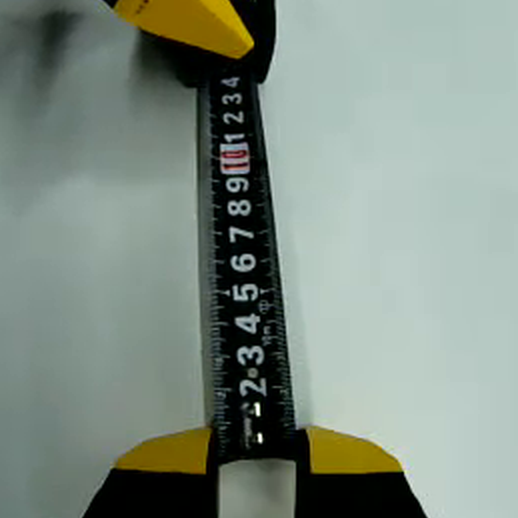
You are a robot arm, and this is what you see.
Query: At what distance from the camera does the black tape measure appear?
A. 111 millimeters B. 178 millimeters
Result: A. 111 millimeters
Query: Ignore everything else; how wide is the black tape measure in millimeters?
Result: 20 millimeters
